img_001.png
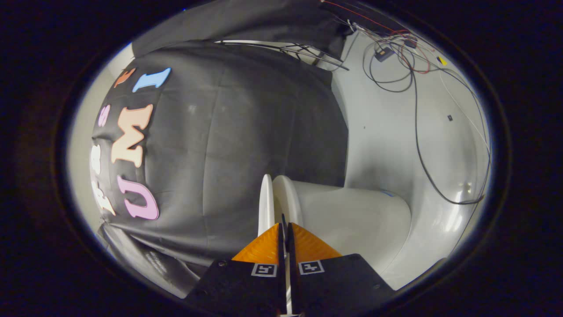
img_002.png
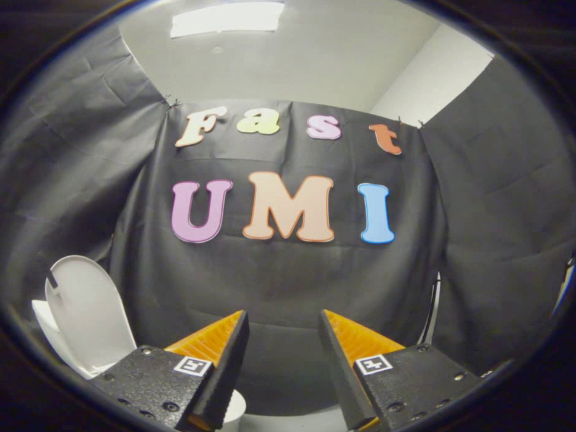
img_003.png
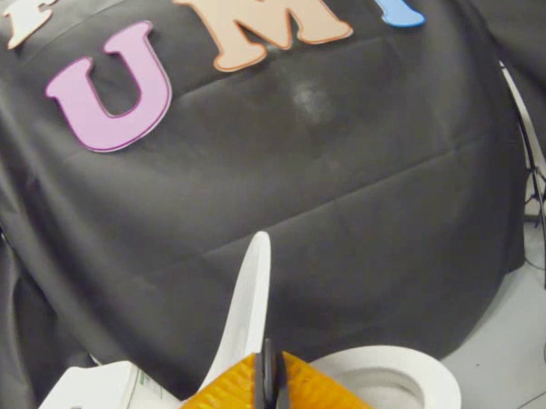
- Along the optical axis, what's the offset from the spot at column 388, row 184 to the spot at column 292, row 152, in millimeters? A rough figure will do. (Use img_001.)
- 204 mm
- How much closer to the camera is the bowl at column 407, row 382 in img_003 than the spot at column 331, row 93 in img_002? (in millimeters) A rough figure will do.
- 1804 mm
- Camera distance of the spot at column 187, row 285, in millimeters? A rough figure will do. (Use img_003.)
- 542 mm
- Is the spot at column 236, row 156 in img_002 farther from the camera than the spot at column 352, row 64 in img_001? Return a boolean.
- true
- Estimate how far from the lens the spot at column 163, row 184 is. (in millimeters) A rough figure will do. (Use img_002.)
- 834 mm
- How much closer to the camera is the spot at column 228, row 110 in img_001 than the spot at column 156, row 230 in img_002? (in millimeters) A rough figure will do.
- 254 mm
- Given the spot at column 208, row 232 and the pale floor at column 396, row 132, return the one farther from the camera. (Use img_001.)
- the spot at column 208, row 232
